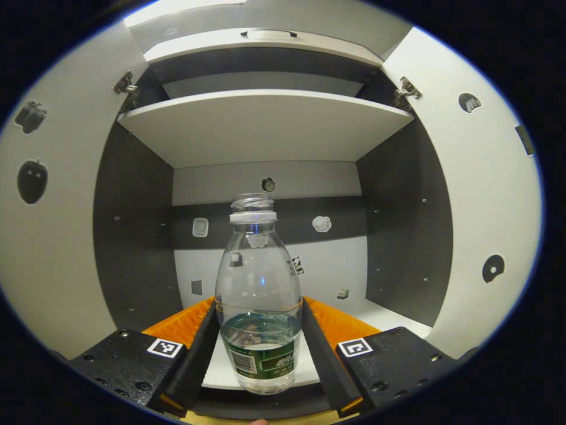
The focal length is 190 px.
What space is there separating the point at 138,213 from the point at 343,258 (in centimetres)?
46.6

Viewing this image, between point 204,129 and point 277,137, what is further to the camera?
point 277,137

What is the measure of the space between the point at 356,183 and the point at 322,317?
1.491ft

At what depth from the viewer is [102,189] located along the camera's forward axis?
5.96 inches

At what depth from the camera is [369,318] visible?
333 millimetres

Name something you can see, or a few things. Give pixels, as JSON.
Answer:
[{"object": "clear plastic bottle", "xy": [258, 294]}]

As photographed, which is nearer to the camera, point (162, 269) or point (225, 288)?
point (225, 288)

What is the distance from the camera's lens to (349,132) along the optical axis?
335mm

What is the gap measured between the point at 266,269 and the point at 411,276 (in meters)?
0.345

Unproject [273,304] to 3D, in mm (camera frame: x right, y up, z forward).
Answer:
(-4, -65, 104)

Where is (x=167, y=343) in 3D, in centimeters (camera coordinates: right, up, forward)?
(-5.3, -7.3, 5.7)

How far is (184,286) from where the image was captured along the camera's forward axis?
1.220ft

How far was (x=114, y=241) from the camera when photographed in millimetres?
175

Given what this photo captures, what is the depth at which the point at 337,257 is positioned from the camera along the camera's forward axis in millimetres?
450

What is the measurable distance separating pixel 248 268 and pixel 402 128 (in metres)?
0.400

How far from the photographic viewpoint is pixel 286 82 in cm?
34.8

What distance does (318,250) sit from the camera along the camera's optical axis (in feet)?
1.451

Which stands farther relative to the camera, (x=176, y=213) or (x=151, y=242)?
(x=176, y=213)
